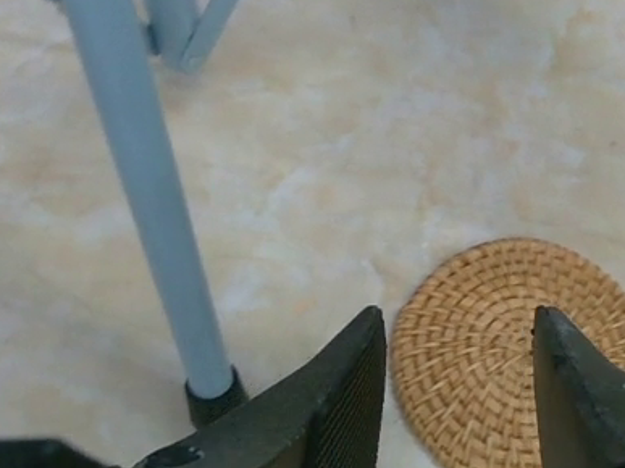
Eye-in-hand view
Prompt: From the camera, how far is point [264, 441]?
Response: 8.1 centimetres

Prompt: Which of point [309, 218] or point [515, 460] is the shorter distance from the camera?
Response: point [515, 460]

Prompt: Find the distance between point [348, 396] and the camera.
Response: 9.7 centimetres

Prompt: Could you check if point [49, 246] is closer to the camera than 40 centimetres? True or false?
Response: true

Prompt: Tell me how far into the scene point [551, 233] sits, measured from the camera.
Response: 27.8 centimetres

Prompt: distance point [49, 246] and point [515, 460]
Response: 18.7 centimetres

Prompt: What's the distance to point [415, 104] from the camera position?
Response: 30.8 centimetres

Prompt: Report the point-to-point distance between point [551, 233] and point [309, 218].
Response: 10.0 centimetres

